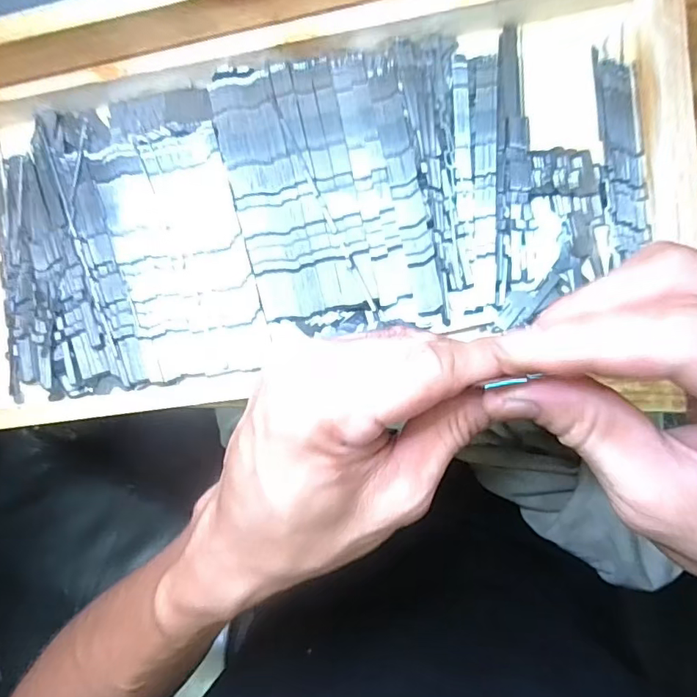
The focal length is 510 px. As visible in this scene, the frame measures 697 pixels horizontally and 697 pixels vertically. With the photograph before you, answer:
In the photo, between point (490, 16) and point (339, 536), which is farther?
point (490, 16)

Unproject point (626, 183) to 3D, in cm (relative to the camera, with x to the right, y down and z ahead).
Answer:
(15.4, -8.9, 29.1)

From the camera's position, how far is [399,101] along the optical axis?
302mm

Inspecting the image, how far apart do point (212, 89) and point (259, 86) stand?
0.027 m

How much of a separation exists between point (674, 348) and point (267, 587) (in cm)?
15.8

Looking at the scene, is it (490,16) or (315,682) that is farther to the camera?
(490,16)

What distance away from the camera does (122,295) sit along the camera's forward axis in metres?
0.309

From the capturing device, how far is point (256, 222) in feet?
0.999

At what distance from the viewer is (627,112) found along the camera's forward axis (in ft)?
0.971

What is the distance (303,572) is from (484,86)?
271 millimetres

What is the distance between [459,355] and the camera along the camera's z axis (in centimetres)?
16.5

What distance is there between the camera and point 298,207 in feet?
0.988

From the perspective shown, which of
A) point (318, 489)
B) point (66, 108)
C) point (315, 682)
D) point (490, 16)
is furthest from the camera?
point (66, 108)

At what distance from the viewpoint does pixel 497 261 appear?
0.287m

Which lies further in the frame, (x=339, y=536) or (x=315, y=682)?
(x=315, y=682)

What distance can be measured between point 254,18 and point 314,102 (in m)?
0.048

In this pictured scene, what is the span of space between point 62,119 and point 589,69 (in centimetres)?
30.8

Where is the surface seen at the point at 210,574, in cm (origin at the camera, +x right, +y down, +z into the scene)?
(-5.5, 9.0, 19.2)

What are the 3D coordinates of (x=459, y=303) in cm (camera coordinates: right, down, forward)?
(6.2, -2.3, 28.6)

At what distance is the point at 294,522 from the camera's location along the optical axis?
0.163 m

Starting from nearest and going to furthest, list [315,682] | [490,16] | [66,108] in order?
1. [315,682]
2. [490,16]
3. [66,108]

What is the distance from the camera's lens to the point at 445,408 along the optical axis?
18.2cm

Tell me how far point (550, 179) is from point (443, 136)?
6.4 cm
